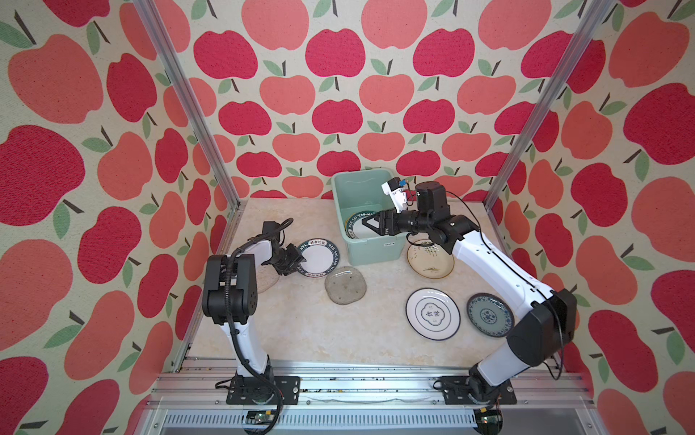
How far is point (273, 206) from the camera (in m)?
1.227
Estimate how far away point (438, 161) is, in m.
1.118
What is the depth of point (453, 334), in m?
0.843
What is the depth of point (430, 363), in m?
0.805
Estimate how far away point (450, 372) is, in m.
0.935
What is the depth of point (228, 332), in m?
0.559
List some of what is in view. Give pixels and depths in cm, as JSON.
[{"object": "grey clear glass plate", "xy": [344, 285], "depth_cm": 96.9}, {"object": "white plate black line pattern", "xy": [432, 314], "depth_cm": 89.2}]
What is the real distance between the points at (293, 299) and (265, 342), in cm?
15.9
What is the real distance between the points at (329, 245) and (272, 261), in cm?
28.8
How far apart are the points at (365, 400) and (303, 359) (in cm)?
21.7
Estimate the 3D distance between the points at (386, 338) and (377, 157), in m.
0.696
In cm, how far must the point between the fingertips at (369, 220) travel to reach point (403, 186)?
13.9
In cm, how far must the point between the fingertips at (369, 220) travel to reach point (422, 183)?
19.2
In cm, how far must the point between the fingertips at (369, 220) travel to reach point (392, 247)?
22.4
